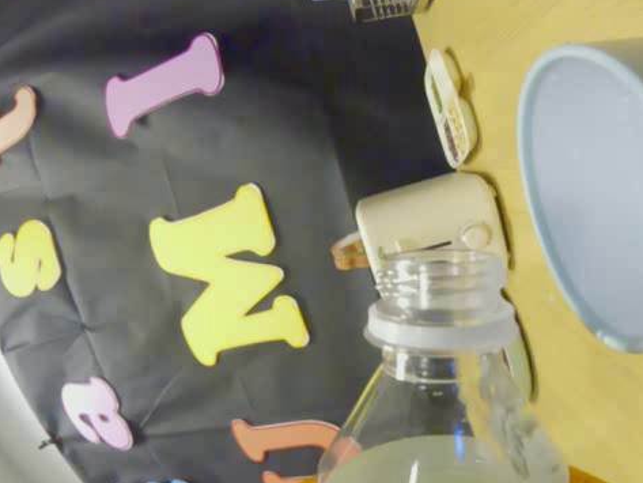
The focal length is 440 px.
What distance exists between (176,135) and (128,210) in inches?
8.40

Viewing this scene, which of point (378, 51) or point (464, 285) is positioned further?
point (378, 51)

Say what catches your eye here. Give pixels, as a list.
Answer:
- clear plastic bottle (443,470)

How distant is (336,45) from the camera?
745 millimetres

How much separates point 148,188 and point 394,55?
0.57 m

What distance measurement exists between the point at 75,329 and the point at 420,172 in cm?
94.7

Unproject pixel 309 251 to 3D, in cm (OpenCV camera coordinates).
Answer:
(-2.4, 2.0, 82.6)

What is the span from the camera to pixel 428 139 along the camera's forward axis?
0.74 m

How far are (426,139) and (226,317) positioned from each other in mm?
561

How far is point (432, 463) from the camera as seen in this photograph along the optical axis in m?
0.08

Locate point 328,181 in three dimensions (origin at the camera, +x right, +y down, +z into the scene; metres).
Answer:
(0.009, -0.124, 0.793)

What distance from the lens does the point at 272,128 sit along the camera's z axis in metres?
0.80

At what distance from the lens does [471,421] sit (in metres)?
0.09

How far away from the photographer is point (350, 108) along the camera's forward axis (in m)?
0.76

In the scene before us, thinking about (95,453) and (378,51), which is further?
(95,453)

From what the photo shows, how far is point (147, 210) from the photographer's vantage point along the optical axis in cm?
89.3

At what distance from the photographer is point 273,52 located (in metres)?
0.77

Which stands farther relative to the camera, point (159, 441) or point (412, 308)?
point (159, 441)
